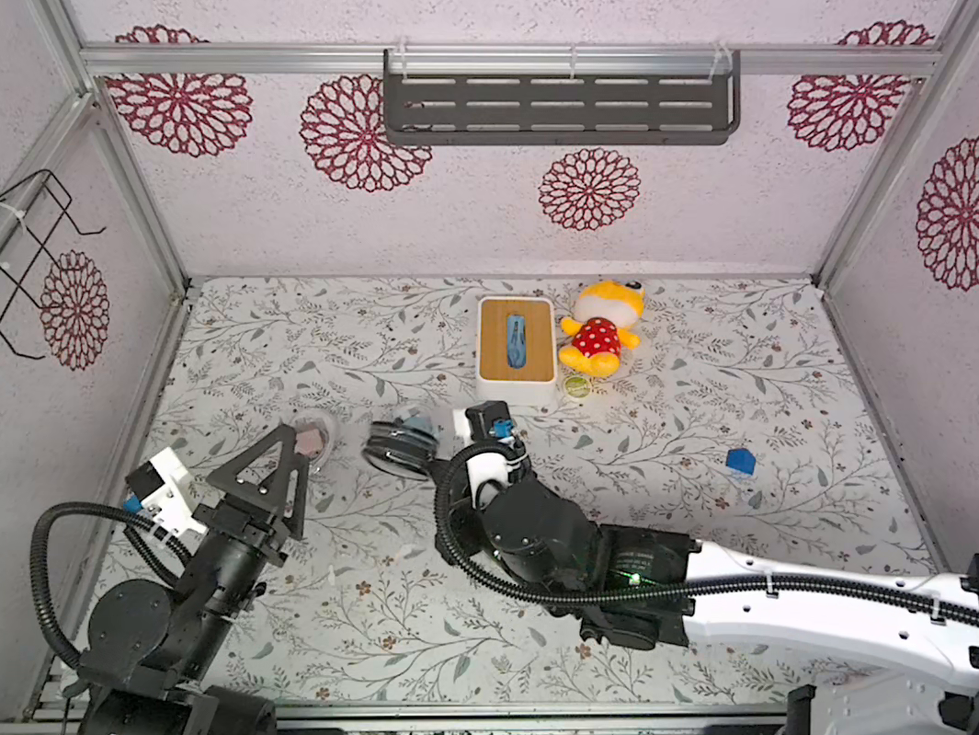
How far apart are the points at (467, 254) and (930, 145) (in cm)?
74.0
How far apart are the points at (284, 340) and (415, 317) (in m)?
0.224
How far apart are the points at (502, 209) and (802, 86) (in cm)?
48.9
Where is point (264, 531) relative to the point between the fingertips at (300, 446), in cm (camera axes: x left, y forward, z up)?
0.7, -8.8, -5.5
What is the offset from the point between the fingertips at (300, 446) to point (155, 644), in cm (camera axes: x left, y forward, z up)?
5.3, -17.5, -10.8
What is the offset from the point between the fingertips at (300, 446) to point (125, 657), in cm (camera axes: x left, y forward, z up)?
7.3, -17.8, -11.5
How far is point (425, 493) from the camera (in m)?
0.974
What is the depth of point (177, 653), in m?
0.501
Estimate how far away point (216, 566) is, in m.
0.561
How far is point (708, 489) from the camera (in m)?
0.977
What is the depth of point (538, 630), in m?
0.853
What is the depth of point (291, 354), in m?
1.132
